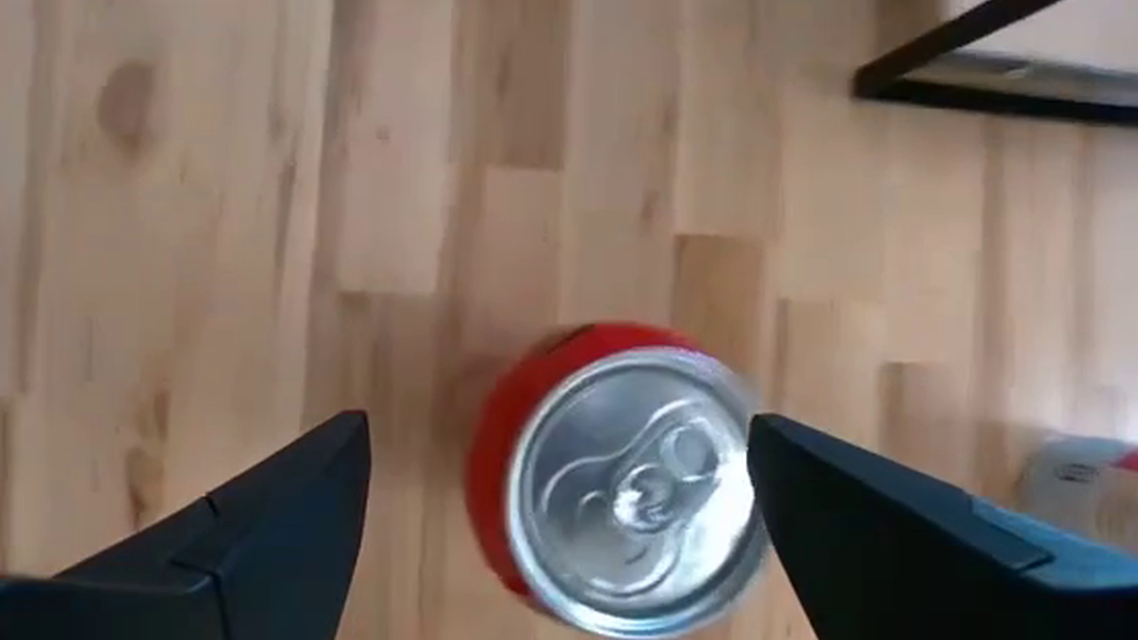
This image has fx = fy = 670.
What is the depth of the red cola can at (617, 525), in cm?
12.7
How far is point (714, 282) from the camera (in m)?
0.256
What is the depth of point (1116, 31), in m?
0.231
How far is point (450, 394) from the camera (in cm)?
24.0
